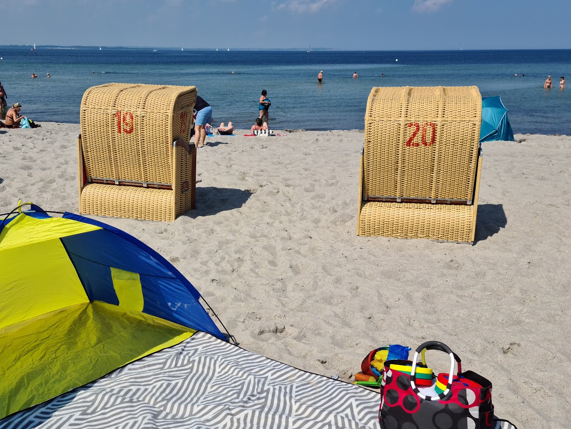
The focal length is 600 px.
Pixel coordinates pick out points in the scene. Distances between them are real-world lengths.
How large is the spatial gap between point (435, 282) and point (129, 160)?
4.37 metres

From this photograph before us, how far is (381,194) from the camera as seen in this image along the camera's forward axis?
7660mm

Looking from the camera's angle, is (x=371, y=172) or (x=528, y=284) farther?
(x=371, y=172)

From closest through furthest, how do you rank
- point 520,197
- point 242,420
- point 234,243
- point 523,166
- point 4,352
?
point 242,420 < point 4,352 < point 234,243 < point 520,197 < point 523,166

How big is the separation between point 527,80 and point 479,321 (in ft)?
174

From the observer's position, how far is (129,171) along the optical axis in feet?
26.8

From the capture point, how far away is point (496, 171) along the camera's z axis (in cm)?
1096

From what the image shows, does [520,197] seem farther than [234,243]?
Yes

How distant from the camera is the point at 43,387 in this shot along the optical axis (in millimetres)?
4321

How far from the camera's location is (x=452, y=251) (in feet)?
23.5

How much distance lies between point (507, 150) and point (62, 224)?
1090 centimetres

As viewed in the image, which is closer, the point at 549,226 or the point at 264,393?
the point at 264,393

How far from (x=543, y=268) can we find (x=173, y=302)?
411cm

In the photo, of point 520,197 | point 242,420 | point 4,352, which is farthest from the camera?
point 520,197

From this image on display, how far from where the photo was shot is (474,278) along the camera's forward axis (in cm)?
645

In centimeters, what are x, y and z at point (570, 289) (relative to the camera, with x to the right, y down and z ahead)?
(291, 77, 617)

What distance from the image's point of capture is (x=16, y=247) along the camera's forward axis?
14.9 ft

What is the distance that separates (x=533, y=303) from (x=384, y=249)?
6.20 feet

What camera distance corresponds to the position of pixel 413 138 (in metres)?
7.26

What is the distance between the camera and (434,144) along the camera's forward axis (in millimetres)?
7229

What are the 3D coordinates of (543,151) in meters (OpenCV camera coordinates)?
(5.44, -1.32, 12.78)

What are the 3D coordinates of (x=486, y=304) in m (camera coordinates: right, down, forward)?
(1.95, 0.87, 5.84)

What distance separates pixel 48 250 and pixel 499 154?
9.95m
